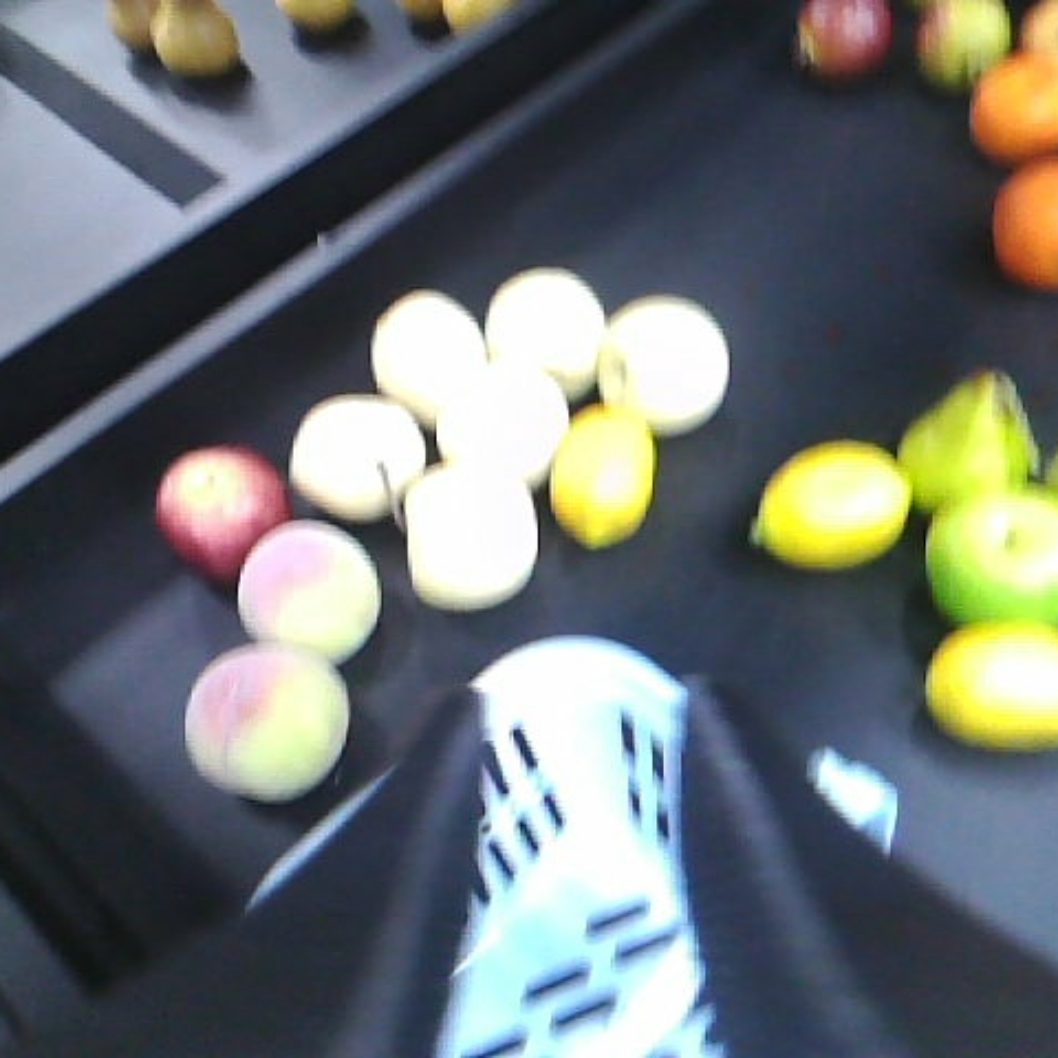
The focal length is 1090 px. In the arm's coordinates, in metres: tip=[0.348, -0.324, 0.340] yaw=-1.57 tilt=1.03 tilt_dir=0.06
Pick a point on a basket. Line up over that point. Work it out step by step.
Basket: at (569, 884)
Going straight down, the gripper lands: below the picture
Error right in the picture ≈ -0.037 m
Error up in the picture ≈ 0.117 m
Picture right, in the arm's axes = (cos(yaw), sin(yaw)) = (cos(-1.57), sin(-1.57)) = (0.001, -1.000)
Picture up, in the arm's axes = (-sin(yaw), cos(yaw)) = (1.000, 0.001)
Move = error right × picture right + error up × picture up = -0.037 × (0.001, -1.000) + 0.117 × (1.000, 0.001) = (0.117, 0.037) m
Goal = tip + move = (0.348, -0.324) + (0.117, 0.037) = (0.465, -0.287) m
Length of the move = √(0.117² + 0.037²) = 0.123 m
Lined up before moving (within 0.02 m)? 0.123 ≥ 0.02, so no
